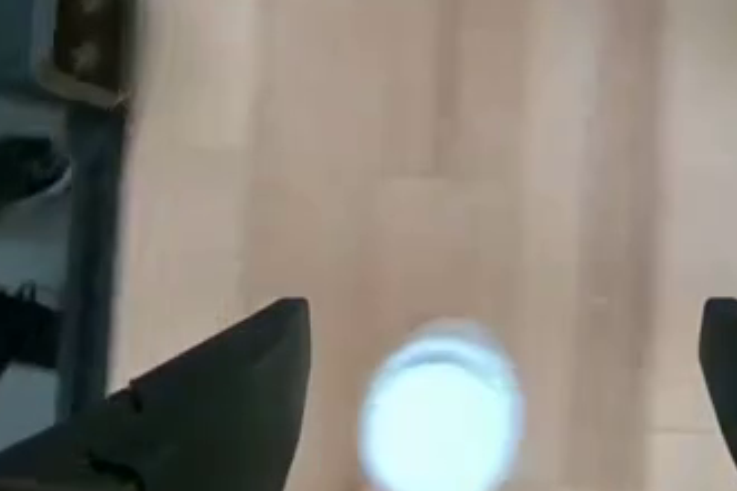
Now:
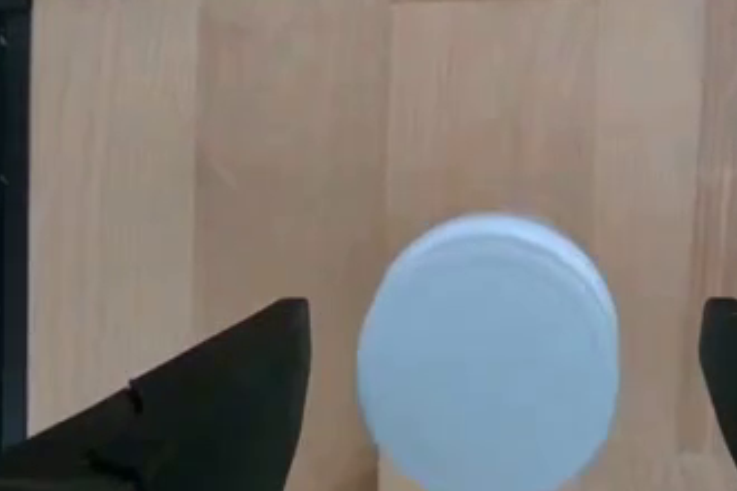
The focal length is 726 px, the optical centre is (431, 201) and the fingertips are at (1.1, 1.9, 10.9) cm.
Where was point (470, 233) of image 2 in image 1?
[433, 343]
